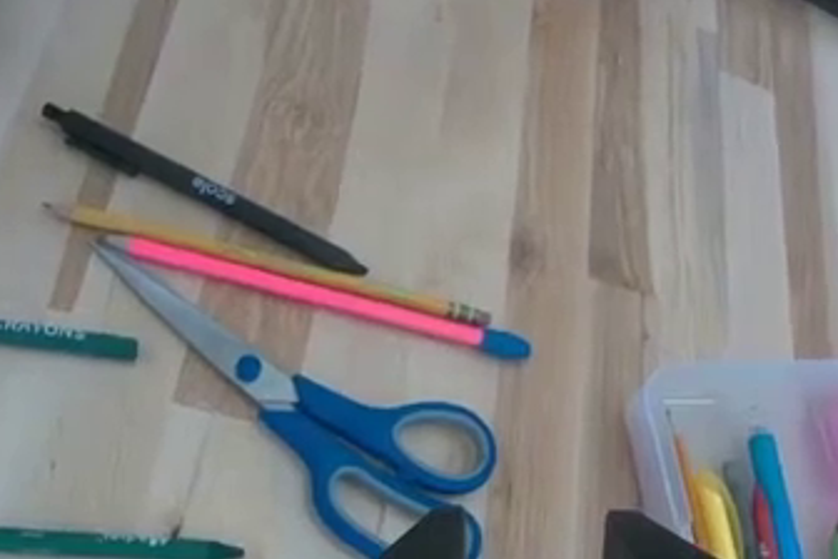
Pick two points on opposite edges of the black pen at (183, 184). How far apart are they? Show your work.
True span: about 14.1 cm
Edge pixels: (43, 113), (357, 273)
Apparent span = sqrt((357 - 43)^2 + (273 - 113)^2) = 352 px
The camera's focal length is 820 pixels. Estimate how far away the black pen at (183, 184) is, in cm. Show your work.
Distance = focal length * true span / apparent span = 820 * 14.1 / 352 = 32.8 cm
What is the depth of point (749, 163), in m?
0.49
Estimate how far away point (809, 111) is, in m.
0.53
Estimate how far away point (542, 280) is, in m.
0.40
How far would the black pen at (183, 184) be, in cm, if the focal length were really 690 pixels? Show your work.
Distance = focal length * true span / apparent span = 690 * 14.1 / 352 = 27.6 cm
